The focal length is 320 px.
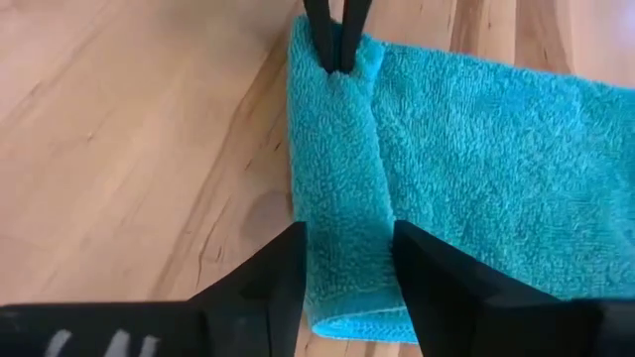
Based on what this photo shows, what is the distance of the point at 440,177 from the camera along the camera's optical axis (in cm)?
14.8

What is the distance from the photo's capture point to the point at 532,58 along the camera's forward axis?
0.21 meters

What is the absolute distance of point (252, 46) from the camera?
17.0 centimetres

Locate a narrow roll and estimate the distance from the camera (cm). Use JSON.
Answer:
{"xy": [338, 188], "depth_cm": 11.9}

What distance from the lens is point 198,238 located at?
12.4 cm

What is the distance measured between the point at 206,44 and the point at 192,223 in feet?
0.32

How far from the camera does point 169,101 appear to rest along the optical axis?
0.483 ft

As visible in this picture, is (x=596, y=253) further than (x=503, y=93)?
No

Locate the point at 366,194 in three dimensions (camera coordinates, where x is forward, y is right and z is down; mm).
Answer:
(119, 17, 5)

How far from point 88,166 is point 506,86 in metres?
0.21

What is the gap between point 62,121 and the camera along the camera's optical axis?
0.441 ft

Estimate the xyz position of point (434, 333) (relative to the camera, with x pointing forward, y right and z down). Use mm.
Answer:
(76, 27, 37)

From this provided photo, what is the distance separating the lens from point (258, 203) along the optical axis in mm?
134

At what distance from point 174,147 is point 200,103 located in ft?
0.08

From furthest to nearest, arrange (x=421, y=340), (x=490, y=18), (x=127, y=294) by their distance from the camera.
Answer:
(x=490, y=18), (x=127, y=294), (x=421, y=340)

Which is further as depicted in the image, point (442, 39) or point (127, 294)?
point (442, 39)

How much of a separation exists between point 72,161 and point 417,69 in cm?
16.4

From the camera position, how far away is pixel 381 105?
0.514 ft
